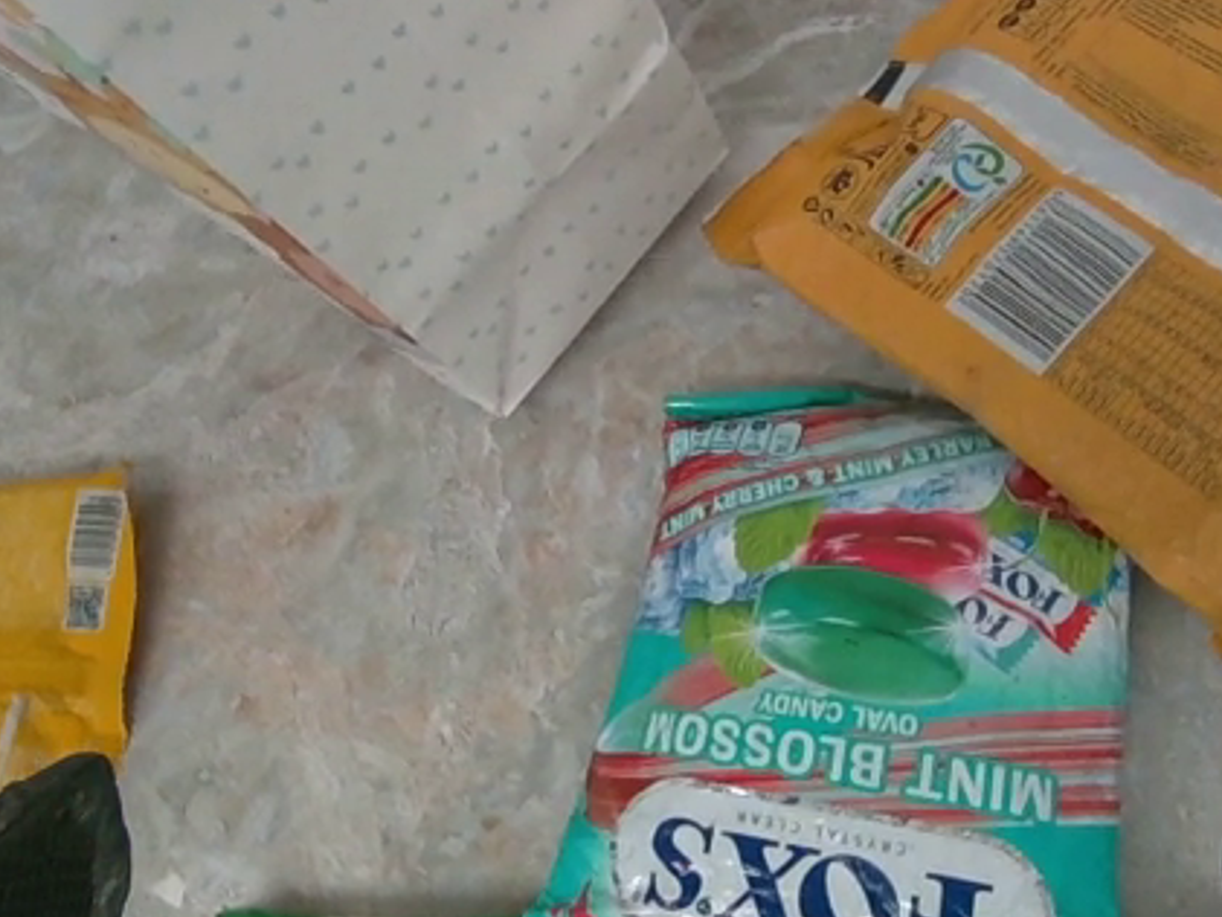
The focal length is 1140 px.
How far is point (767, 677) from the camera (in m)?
0.269
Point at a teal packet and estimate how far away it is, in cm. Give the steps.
Location: (863, 718)
Opposite edges: (619, 677), (1117, 777)
Size in the image = sqrt((1117 - 619)^2 + (777 - 677)^2) = 508 px
Physical size ≈ 11.9 cm
Distance = focal length * physical size / size in the image = 1140 * 11.9 / 508 = 26.7 cm
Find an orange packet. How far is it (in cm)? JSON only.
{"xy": [1168, 224], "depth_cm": 27.8}
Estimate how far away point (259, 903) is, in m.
0.325
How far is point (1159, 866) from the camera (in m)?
0.259
